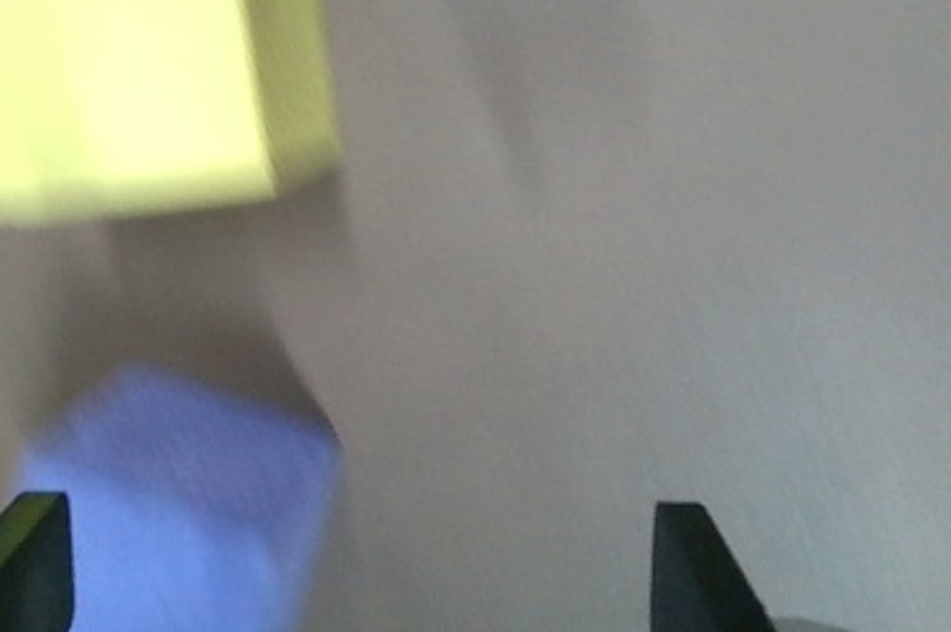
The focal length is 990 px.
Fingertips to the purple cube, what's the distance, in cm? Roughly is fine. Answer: 8 cm.
